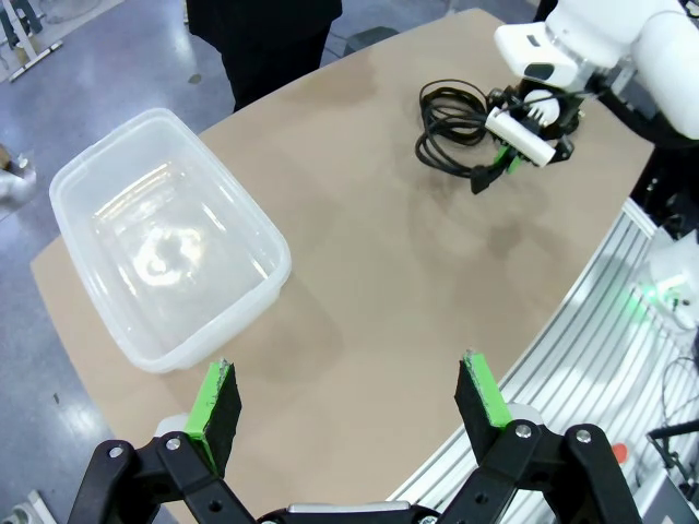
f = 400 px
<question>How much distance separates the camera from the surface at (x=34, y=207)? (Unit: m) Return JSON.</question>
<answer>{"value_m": 1.515}</answer>
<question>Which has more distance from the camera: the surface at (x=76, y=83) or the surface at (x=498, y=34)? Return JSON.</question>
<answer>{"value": "surface at (x=76, y=83)"}</answer>
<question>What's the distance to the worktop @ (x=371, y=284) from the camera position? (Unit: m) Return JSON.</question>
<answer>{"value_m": 0.529}</answer>
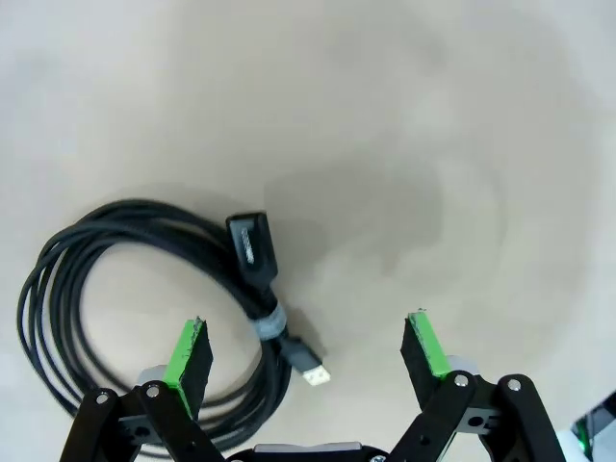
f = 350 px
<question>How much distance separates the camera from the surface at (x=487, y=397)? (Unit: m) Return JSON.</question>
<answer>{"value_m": 0.091}</answer>
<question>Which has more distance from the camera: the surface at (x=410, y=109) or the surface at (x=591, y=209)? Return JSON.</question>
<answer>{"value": "surface at (x=591, y=209)"}</answer>
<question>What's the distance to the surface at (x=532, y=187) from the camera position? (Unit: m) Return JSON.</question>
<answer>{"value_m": 0.183}</answer>
